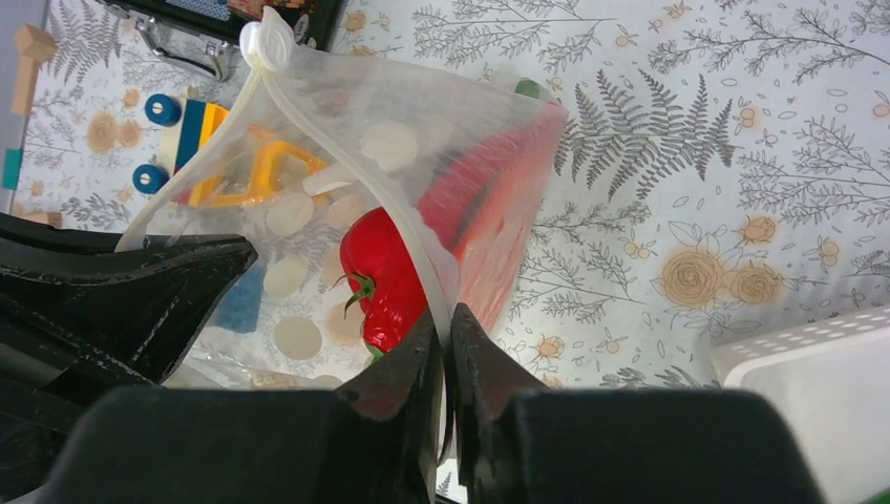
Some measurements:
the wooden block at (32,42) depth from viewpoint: 503 mm
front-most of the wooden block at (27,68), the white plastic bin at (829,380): the white plastic bin
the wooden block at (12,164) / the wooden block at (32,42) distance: 149 mm
